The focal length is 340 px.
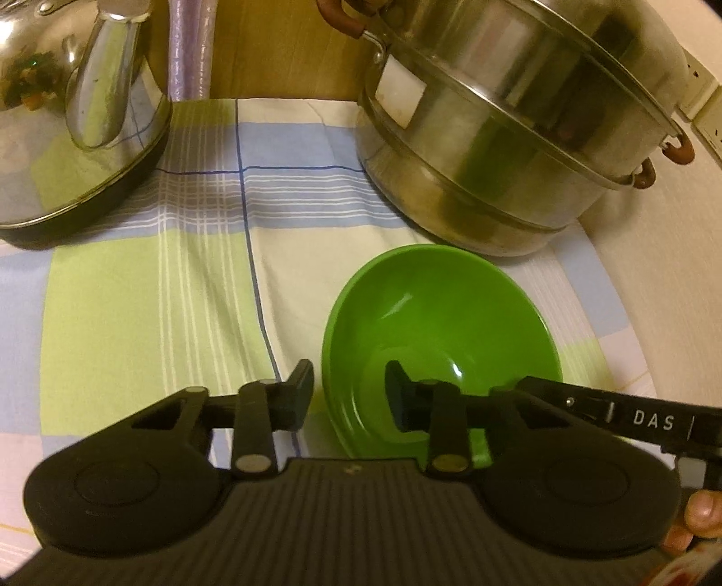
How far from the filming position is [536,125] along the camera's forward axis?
16.9cm

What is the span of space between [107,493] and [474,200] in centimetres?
26.0

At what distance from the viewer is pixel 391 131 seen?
0.797ft

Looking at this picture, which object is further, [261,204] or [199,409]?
[261,204]

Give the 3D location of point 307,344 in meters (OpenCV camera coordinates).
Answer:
(-0.031, 0.039, 0.226)

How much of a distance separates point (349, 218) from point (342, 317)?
0.473 ft

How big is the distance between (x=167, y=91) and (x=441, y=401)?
1.029ft

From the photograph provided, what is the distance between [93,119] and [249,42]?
9.04 inches

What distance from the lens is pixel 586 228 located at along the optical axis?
0.428 m

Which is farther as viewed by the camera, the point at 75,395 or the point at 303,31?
the point at 303,31

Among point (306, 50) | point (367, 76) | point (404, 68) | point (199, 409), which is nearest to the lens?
point (199, 409)

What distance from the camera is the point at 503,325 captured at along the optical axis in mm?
204

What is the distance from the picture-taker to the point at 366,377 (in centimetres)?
20.2

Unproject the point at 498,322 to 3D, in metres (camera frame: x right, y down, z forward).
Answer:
(0.095, 0.024, 0.205)

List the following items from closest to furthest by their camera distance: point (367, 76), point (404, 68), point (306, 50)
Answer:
point (404, 68), point (367, 76), point (306, 50)

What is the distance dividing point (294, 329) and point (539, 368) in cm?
16.6

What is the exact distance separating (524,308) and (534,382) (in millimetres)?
48

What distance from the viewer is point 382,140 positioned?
257 millimetres

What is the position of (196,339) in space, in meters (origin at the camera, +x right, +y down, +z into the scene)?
(-0.103, 0.035, 0.204)

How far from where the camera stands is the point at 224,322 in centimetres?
21.6

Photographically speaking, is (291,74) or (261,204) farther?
(291,74)

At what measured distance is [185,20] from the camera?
0.743ft

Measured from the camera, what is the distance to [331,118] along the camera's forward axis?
0.360 meters
